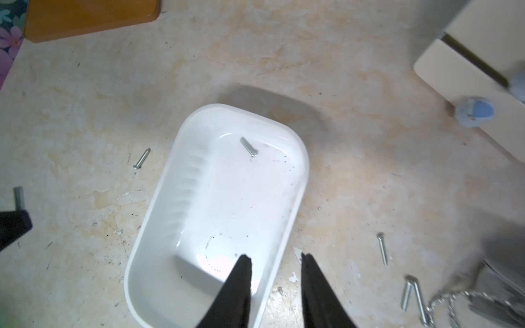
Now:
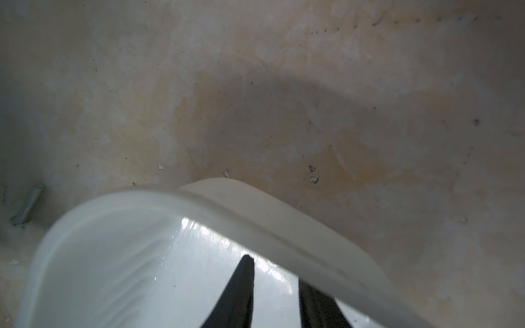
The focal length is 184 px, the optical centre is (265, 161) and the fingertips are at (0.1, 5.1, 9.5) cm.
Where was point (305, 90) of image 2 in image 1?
[259, 92]
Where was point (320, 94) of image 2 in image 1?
[265, 93]
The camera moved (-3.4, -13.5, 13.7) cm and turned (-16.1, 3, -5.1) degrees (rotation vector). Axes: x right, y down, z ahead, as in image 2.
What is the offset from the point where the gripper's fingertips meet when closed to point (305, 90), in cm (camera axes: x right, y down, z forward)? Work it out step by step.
Same point in image 1: (259, 92)
Lens distortion: small, but non-square pixels can throw off triangulation
Depth ≈ 10.5 cm
Right of the camera ≈ 2.3 cm
Down from the camera ≈ -3.8 cm
From the fingertips = (right, down, depth) − fingertips = (2.3, -3.8, 10.5) − (0.1, 5.1, 9.5) = (2.2, -8.9, 1.0) cm
Between the fingers? no
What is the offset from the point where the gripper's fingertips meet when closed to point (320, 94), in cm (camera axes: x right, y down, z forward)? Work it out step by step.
Same point in image 1: (265, 93)
Lens distortion: small, but non-square pixels can throw off triangulation
Depth ≈ 10.5 cm
Right of the camera ≈ 3.1 cm
Down from the camera ≈ -3.6 cm
From the fingertips = (right, down, depth) − fingertips = (3.1, -3.6, 10.5) − (0.1, 5.1, 9.5) = (3.0, -8.7, 1.0) cm
Between the fingers? no
